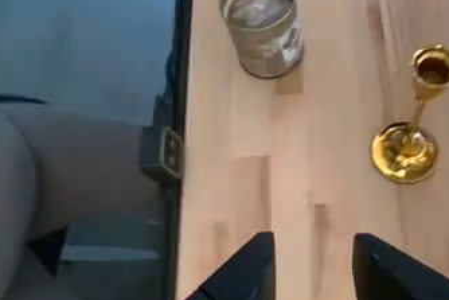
In its own frame, the gripper should go toward the metal candle tin @ 258,7 by 0.033 m to the left and 0.059 m up.
The gripper's remaining advance to be level with the metal candle tin @ 258,7 is 0.377 m.
With respect to the gripper tips, the lateral displacement of the brass candlestick @ 403,148 is 0.112 m to the right.
